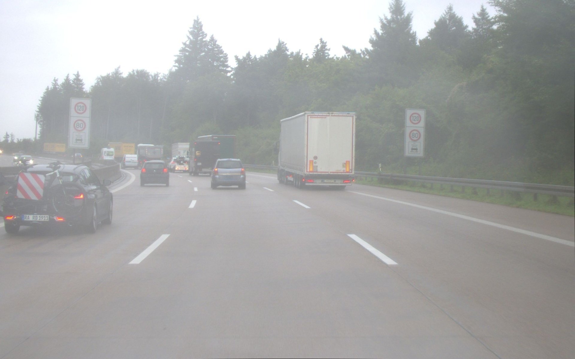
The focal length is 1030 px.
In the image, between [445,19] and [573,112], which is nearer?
[573,112]

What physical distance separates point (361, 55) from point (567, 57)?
21.3 metres

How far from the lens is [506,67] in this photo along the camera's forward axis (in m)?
61.9

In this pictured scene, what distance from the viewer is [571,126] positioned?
161 ft

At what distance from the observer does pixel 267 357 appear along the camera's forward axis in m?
8.10

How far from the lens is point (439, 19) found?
6152cm

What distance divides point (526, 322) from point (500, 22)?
4078cm

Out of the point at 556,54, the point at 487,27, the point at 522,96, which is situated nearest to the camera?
the point at 556,54

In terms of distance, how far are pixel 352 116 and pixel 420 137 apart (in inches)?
479

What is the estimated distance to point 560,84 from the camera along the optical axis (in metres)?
42.0

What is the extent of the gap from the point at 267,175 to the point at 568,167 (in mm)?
14496

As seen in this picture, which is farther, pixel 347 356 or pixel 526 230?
pixel 526 230

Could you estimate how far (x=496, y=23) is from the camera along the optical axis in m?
49.1

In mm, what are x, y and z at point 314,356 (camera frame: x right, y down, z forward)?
(230, 1410, 8060)

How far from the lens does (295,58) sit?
50.6m

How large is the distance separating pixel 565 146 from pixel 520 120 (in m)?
6.49

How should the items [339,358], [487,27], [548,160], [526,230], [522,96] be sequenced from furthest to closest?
[487,27], [522,96], [548,160], [526,230], [339,358]

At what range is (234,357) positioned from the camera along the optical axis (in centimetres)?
806

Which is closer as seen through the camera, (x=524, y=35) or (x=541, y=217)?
(x=541, y=217)

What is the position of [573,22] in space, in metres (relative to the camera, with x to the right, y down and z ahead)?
(12.02, -6.34, 42.77)

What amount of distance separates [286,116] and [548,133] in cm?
1265

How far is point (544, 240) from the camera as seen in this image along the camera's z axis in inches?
777

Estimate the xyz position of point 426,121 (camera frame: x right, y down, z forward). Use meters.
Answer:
(8.55, -3.30, 62.14)
